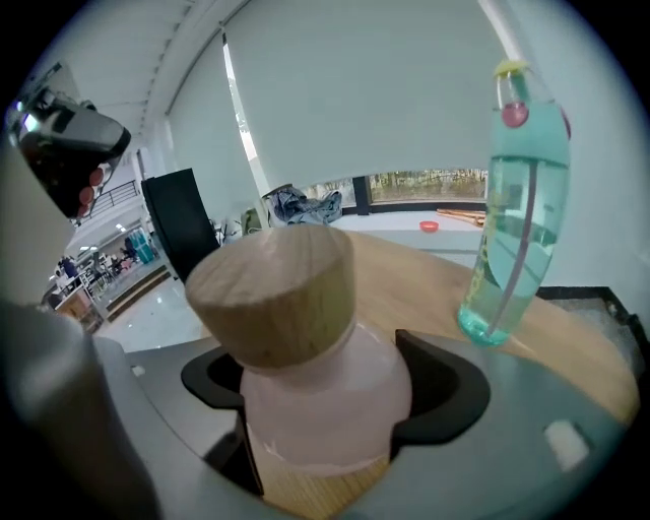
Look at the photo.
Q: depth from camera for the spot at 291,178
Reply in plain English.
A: Estimated at 100.1 cm.
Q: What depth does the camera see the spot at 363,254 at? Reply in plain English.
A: Approximately 37.7 cm.
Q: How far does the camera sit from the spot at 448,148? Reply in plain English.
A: The camera is 49.6 cm from the spot at 448,148.
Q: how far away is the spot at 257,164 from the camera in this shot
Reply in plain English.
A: Around 106.1 cm.
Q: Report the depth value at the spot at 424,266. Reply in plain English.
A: It's about 27.5 cm away.
